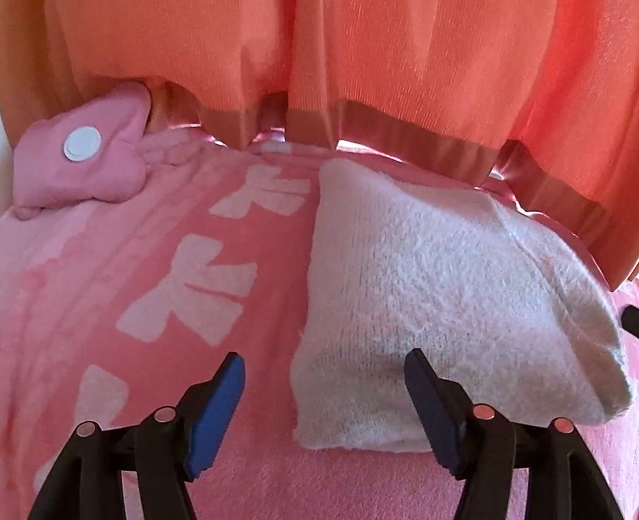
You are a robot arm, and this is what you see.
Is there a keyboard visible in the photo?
No, there is not.

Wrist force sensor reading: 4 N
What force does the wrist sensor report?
4 N

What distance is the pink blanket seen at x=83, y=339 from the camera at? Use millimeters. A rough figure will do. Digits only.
166

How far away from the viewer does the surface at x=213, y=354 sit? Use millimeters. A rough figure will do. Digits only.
179

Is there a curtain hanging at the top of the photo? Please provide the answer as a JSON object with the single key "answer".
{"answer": "yes"}

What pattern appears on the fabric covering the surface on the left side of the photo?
It has pale bow shapes on a pink background.

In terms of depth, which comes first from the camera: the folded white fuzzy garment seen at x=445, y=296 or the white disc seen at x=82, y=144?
folded white fuzzy garment

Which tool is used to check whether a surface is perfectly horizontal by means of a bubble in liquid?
A spirit level.

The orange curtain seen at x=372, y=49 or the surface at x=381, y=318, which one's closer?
surface at x=381, y=318

